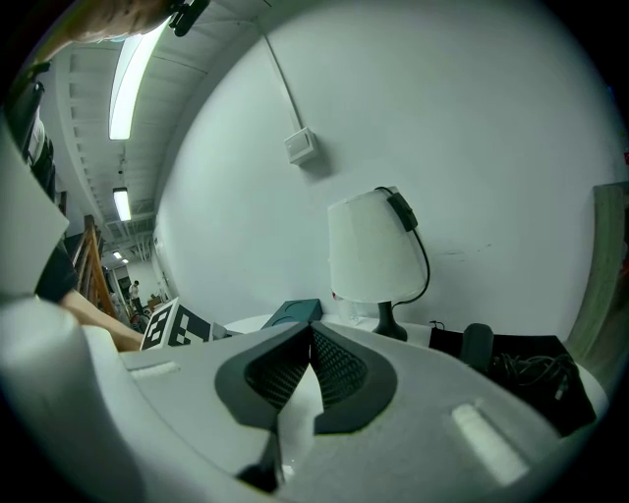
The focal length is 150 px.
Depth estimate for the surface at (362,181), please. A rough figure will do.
38cm.
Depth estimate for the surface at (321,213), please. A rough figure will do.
46cm.
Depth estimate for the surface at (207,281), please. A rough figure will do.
107cm.
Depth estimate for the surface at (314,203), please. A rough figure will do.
46cm.
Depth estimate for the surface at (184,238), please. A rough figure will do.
118cm.
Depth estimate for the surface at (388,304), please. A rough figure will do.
32cm.
